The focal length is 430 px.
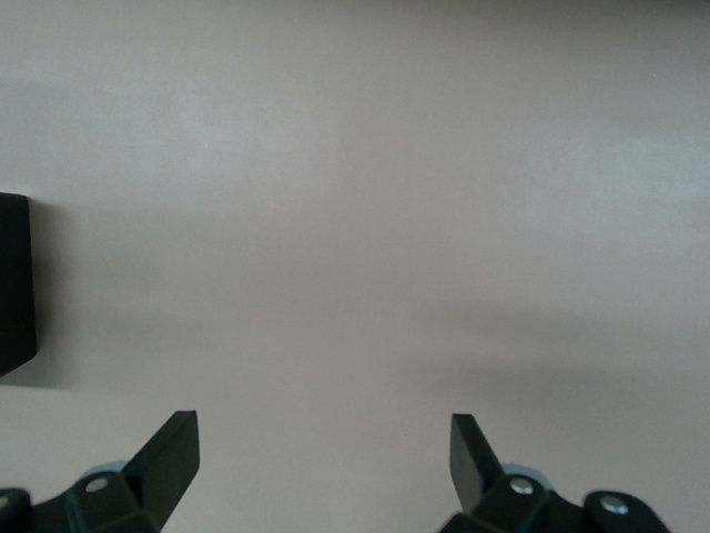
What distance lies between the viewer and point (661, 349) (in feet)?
1.821

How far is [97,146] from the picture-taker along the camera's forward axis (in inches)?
21.29

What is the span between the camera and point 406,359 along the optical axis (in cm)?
56.8

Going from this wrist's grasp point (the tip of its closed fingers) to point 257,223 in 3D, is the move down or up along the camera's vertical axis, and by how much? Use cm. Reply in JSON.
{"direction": "up", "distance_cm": 11.7}

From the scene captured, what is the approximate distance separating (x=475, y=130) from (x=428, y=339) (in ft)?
0.884

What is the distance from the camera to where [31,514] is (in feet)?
0.336

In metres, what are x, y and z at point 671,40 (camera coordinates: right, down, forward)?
(0.370, -0.268, 0.503)

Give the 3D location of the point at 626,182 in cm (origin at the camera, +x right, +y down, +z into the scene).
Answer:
(33.2, -10.6, 52.7)

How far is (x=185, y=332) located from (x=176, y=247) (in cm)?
11.5

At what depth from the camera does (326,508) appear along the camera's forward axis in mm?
603

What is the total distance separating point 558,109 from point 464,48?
13.6 centimetres

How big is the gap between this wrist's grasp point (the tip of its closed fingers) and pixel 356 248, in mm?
395

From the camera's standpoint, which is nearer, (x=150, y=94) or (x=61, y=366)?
(x=150, y=94)

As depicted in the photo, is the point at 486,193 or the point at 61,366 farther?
the point at 61,366

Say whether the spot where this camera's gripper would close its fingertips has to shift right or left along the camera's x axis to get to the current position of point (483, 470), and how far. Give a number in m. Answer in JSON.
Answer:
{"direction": "right", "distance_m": 0.044}

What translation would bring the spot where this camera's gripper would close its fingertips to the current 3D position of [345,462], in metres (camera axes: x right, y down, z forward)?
(-0.006, 0.209, 0.428)

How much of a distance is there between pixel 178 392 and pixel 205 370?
5.2cm

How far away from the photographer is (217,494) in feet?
1.987

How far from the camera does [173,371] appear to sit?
1.906 ft

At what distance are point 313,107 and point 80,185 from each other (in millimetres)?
317

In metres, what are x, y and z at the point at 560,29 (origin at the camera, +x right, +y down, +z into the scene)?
(0.241, -0.283, 0.504)

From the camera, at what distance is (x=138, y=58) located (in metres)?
0.524

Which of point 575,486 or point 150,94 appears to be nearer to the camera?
point 150,94

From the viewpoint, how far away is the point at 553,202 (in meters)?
0.533

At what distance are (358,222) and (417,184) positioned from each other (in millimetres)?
87
